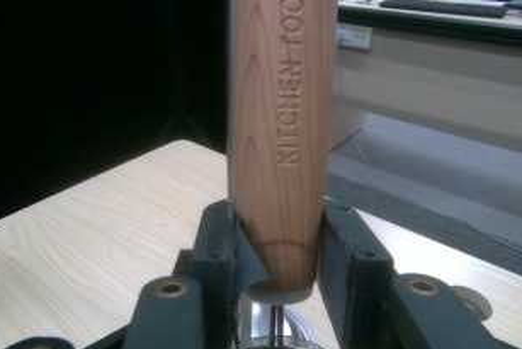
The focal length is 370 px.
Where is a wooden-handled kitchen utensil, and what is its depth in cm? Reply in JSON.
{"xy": [279, 145], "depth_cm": 8.9}
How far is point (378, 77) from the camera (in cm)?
158.2
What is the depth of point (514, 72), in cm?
128.7
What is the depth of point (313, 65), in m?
0.085
